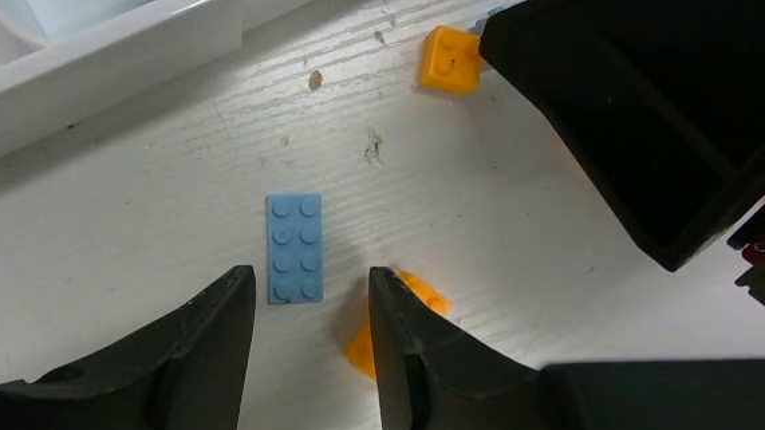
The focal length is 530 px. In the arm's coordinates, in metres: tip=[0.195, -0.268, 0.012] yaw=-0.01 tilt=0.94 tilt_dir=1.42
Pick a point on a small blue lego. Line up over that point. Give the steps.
Small blue lego: at (296, 256)
Where the gripper would land: (315, 276)
Error right in the picture: about -0.006 m
Error up in the picture: about 0.006 m
Picture right, in the arm's axes = (cos(yaw), sin(yaw)) = (cos(-0.01), sin(-0.01)) = (1.000, -0.010)
Picture up, in the arm's axes = (-sin(yaw), cos(yaw)) = (0.010, 1.000)
Move = error right * picture right + error up * picture up = -0.006 * (1.000, -0.010) + 0.006 * (0.010, 1.000) = (-0.006, 0.006) m
New position = tip + move = (0.195, -0.268) + (-0.006, 0.006) = (0.189, -0.262) m
Length of the move = sqrt((-0.006)^2 + 0.006^2) = 0.008 m
Lined up already (within 0.02 m)? 0.008 < 0.02, so yes
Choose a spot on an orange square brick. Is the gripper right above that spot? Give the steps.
Orange square brick: at (450, 68)
Where the gripper would land: (315, 276)
Error right in the picture: about 0.038 m
Error up in the picture: about 0.060 m
Picture right, in the arm's axes = (cos(yaw), sin(yaw)) = (cos(-0.01), sin(-0.01)) = (1.000, -0.010)
Picture up, in the arm's axes = (-sin(yaw), cos(yaw)) = (0.010, 1.000)
Move = error right * picture right + error up * picture up = 0.038 * (1.000, -0.010) + 0.060 * (0.010, 1.000) = (0.039, 0.060) m
New position = tip + move = (0.195, -0.268) + (0.039, 0.060) = (0.234, -0.208) m
Length of the move = sqrt(0.039^2 + 0.060^2) = 0.072 m
Lined up (within 0.02 m)? 0.072 >= 0.02, so no
